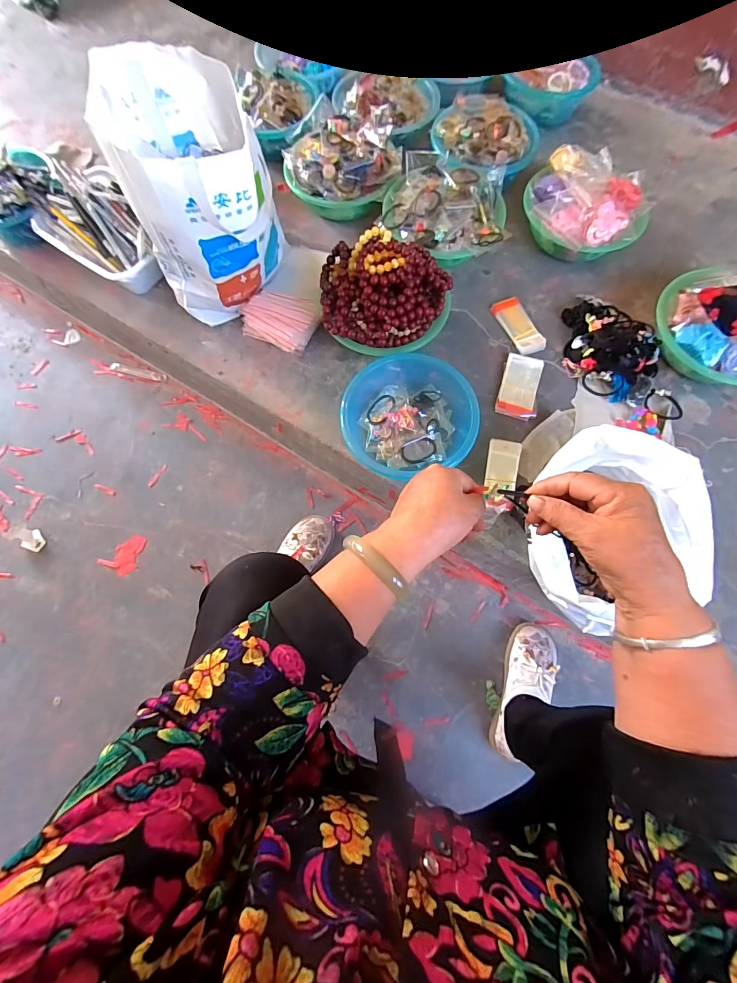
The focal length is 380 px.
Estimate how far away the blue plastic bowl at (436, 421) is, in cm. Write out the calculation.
Endpoints: (339, 418), (480, 418)
Physical span ~ 24.9 cm
Span in pixels = 480 - 339 = 141 px
Distance from the camera = focal length * physical span / span in pixels = 380 * 24.9 / 141 = 67.1 cm
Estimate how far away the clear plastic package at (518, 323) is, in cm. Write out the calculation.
Endpoints: (501, 300), (536, 353)
Physical span ~ 12.6 cm
Span in pixels = sqrt((536 - 501)**2 + (353 - 300)**2) = 64 px
Distance from the camera = focal length * physical span / span in pixels = 380 * 12.6 / 64 = 74.8 cm
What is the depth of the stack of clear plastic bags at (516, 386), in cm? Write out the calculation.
Endpoints: (527, 356), (512, 417)
Physical span ~ 11.8 cm
Span in pixels = sqrt((527 - 512)**2 + (417 - 356)**2) = 63 px
Distance from the camera = focal length * physical span / span in pixels = 380 * 11.8 / 63 = 71.2 cm
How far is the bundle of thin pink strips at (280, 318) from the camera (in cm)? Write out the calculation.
Endpoints: (242, 306), (313, 334)
Physical span ~ 14.6 cm
Span in pixels = sqrt((313 - 242)**2 + (334 - 306)**2) = 76 px
Distance from the camera = focal length * physical span / span in pixels = 380 * 14.6 / 76 = 73.0 cm
